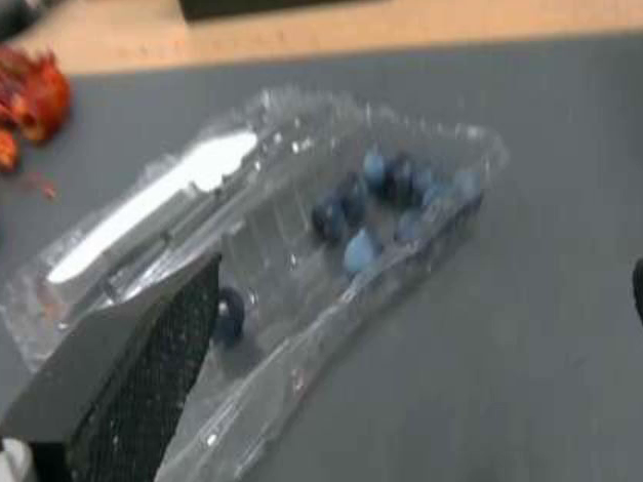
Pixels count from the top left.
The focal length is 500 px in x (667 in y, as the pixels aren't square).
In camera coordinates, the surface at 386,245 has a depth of 25.7 centimeters.
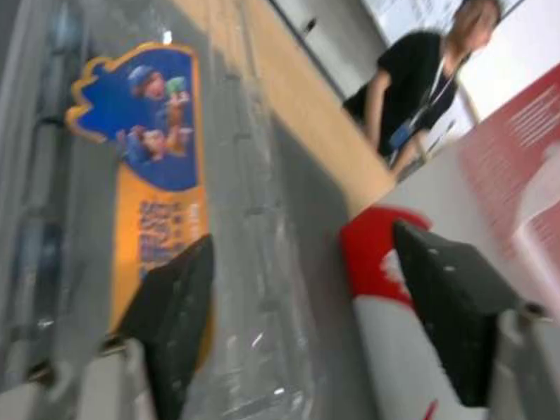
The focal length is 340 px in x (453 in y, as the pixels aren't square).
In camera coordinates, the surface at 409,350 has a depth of 29.1 centimeters.
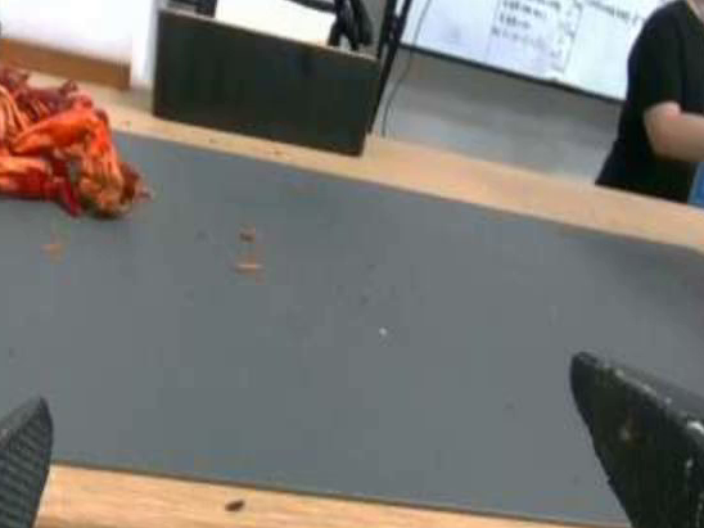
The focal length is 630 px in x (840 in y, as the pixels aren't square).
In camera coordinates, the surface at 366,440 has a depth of 22.8 centimeters.
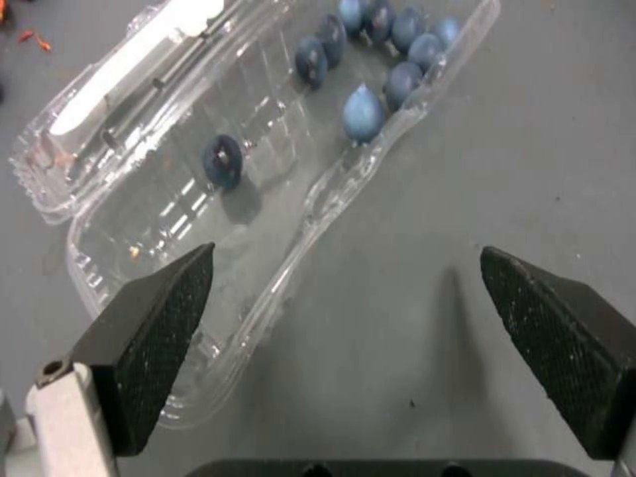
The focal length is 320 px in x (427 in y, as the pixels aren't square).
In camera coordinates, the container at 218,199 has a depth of 16.3 centimeters.
